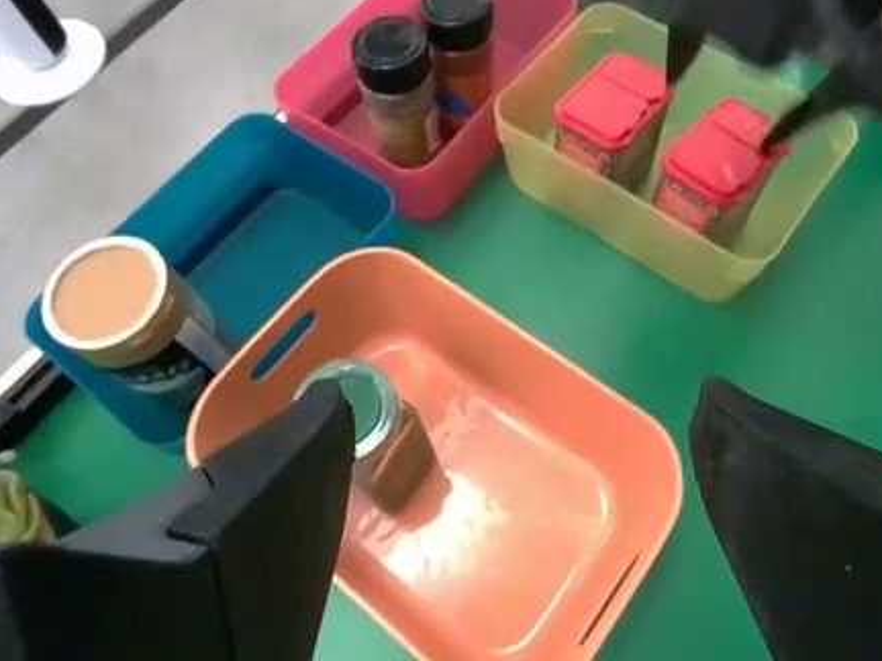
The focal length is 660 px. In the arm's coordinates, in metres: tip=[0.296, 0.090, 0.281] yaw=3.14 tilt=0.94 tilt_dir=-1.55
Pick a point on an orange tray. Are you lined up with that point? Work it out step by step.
Orange tray: pixel (497, 576)
Going straight down, the gripper lands at: (498, 630)
Gap right in the image ≈ 0.001 m
Gap up in the image ≈ 0.025 m
Image right, in the arm's axes = (cos(yaw), sin(yaw)) = (cos(3.14), sin(3.14)) = (-1.000, 0.002)
Image up, in the arm's axes = (-sin(yaw), cos(yaw)) = (-0.002, -1.000)
Move = gap right · image right + gap up · image up = 0.001 · (-1.000, 0.002) + 0.025 · (-0.002, -1.000) = (-0.001, -0.025) m
Target = tip + move = (0.296, 0.090) + (-0.001, -0.025) = (0.295, 0.065) m
Distance to move = √((-0.001)² + (-0.025)²) = 0.025 m
Lined up (within 0.02 m)? 0.025 ≥ 0.02, so no
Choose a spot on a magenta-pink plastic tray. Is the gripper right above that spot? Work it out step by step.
Magenta-pink plastic tray: pixel (319, 96)
Going straight down, the gripper lands at: (498, 630)
Gap right in the image ≈ -0.113 m
Gap up in the image ≈ 0.325 m
Image right, in the arm's axes = (cos(yaw), sin(yaw)) = (cos(3.14), sin(3.14)) = (-1.000, 0.002)
Image up, in the arm's axes = (-sin(yaw), cos(yaw)) = (-0.002, -1.000)
Move = gap right · image right + gap up · image up = -0.113 · (-1.000, 0.002) + 0.325 · (-0.002, -1.000) = (0.112, -0.325) m
Target = tip + move = (0.296, 0.090) + (0.112, -0.325) = (0.408, -0.235) m
Distance to move = √(0.112² + (-0.325)²) = 0.344 m
Lined up (within 0.02 m)? 0.344 ≥ 0.02, so no
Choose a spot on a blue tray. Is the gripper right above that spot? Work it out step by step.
Blue tray: pixel (270, 205)
Going straight down, the gripper lands at: (498, 630)
Gap right in the image ≈ -0.147 m
Gap up in the image ≈ 0.262 m
Image right, in the arm's axes = (cos(yaw), sin(yaw)) = (cos(3.14), sin(3.14)) = (-1.000, 0.002)
Image up, in the arm's axes = (-sin(yaw), cos(yaw)) = (-0.002, -1.000)
Move = gap right · image right + gap up · image up = -0.147 · (-1.000, 0.002) + 0.262 · (-0.002, -1.000) = (0.146, -0.262) m
Target = tip + move = (0.296, 0.090) + (0.146, -0.262) = (0.442, -0.172) m
Distance to move = √(0.146² + (-0.262)²) = 0.300 m
Lined up (within 0.02 m)? 0.300 ≥ 0.02, so no
